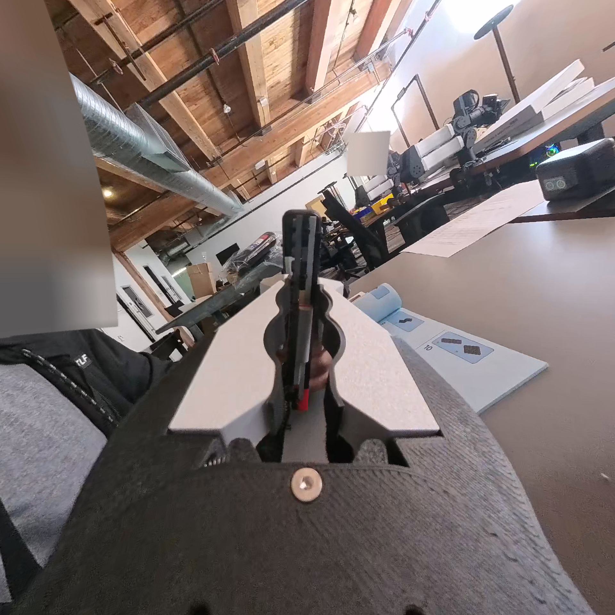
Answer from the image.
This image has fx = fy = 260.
The point at (x=134, y=148) appears at a camera distance of 2.52 m.
The point at (x=417, y=258) appears at a camera distance of 0.51 m.
Out of the point at (x=594, y=17) and the point at (x=123, y=186), closest to the camera is the point at (x=594, y=17).
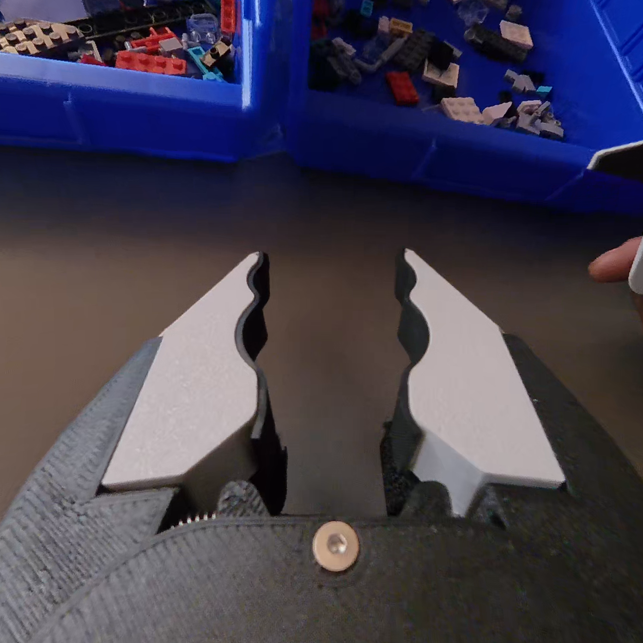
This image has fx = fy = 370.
The point at (x=377, y=334) appears at a camera distance of 0.17 m.
The point at (x=409, y=157) appears at a camera distance of 0.16 m.
Out of the point at (x=427, y=4) and the point at (x=36, y=347), closest to the camera is the point at (x=36, y=347).
